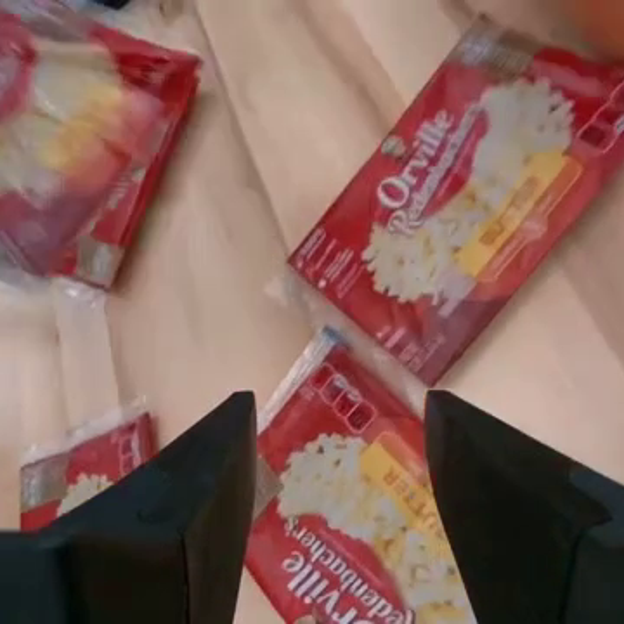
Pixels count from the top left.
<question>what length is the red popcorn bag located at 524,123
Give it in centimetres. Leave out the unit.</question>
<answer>15.1</answer>
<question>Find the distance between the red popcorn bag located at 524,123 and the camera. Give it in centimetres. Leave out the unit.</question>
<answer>24.6</answer>
